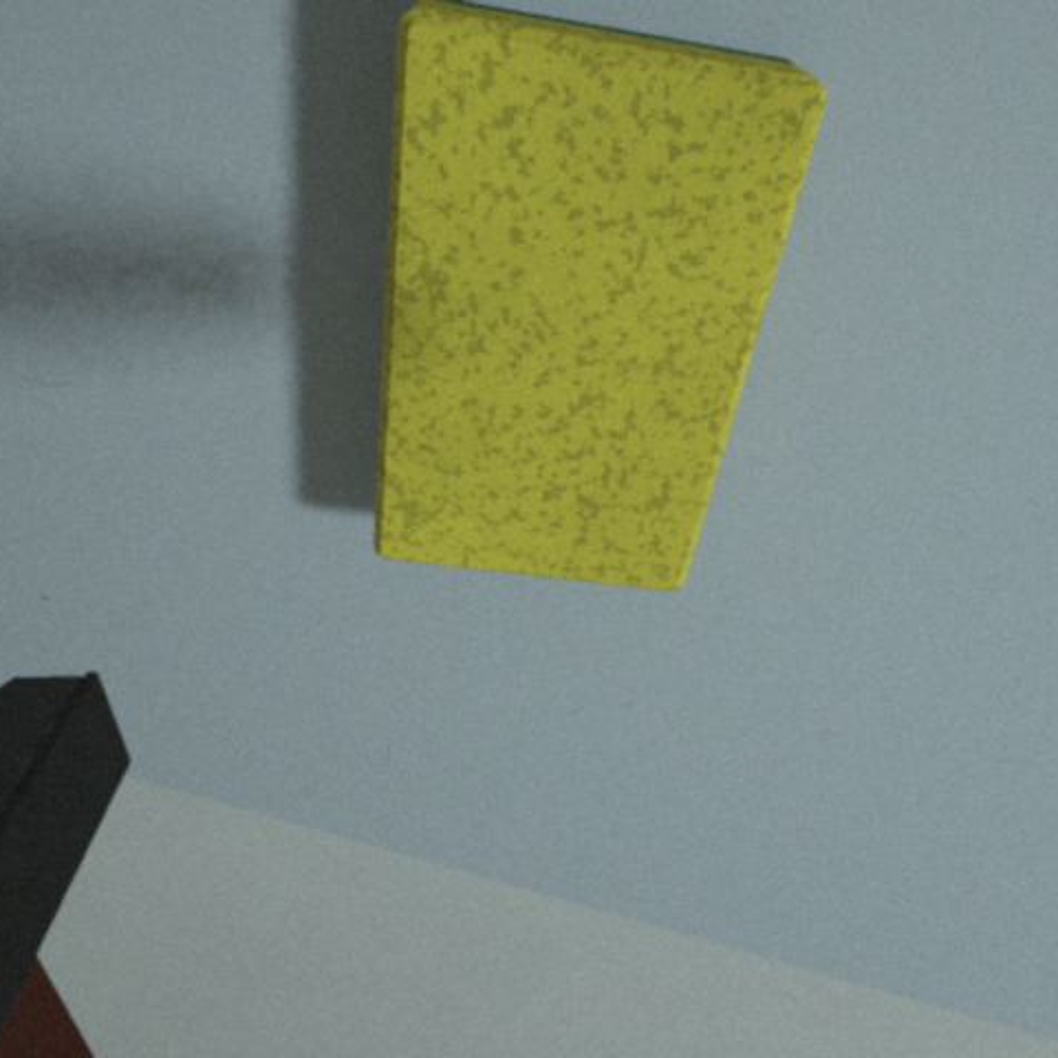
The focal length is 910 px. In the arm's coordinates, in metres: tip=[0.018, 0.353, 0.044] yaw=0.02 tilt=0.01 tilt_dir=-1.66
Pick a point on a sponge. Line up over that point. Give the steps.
Sponge: at (574, 287)
Spot straight below the gripper: (603, 328)
Error right in the image ≈ -0.006 m
Error up in the image ≈ 0.008 m
Image right, in the arm's axes = (cos(yaw), sin(yaw)) = (cos(0.02), sin(0.02)) = (1.000, 0.020)
Image up, in the arm's axes = (-sin(yaw), cos(yaw)) = (-0.020, 1.000)
Move = error right * image right + error up * image up = -0.006 * (1.000, 0.020) + 0.008 * (-0.020, 1.000) = (-0.006, 0.008) m
Target = tip + move = (0.018, 0.353) + (-0.006, 0.008) = (0.012, 0.361) m
Length of the move = sqrt((-0.006)^2 + 0.008^2) = 0.010 m
Already lined up (within 0.02 m)? 0.010 < 0.02, so yes
